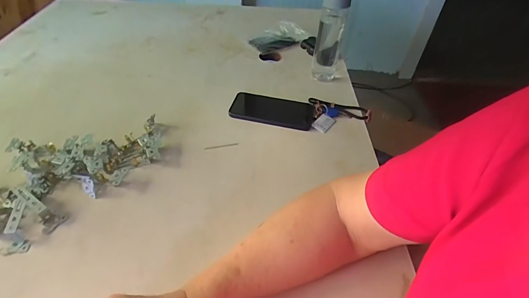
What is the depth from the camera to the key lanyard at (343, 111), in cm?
62.3
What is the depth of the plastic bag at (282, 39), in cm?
83.4
